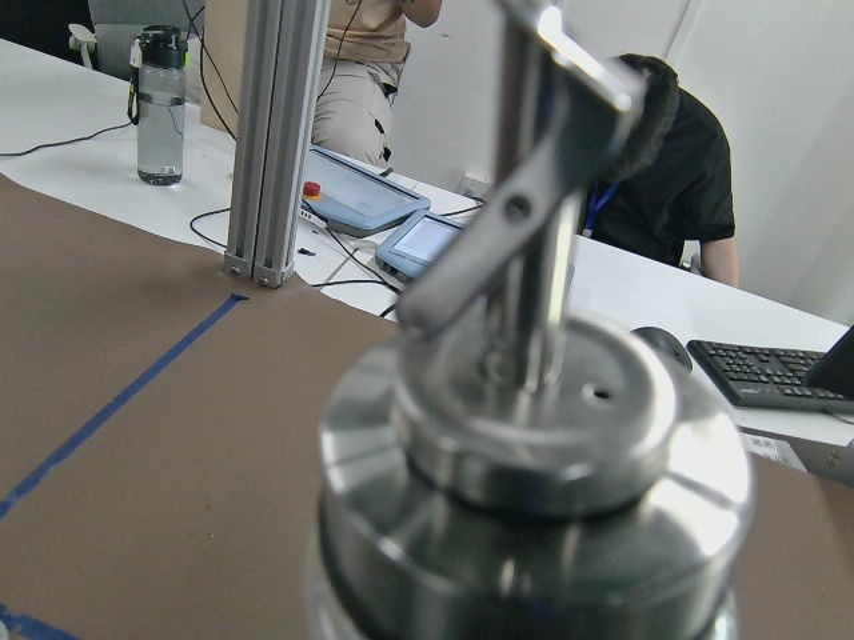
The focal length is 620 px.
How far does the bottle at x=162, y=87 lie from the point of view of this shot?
93.9 cm
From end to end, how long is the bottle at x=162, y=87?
24.2 cm
